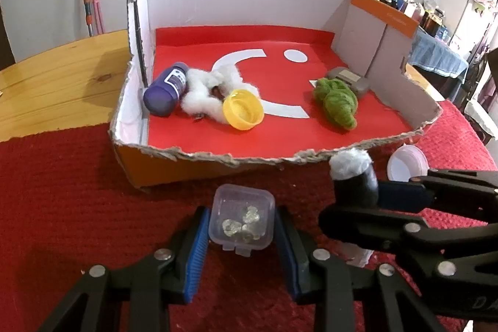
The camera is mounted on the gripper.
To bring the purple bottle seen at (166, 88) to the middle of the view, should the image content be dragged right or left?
right
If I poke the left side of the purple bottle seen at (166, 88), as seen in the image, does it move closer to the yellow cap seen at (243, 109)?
yes
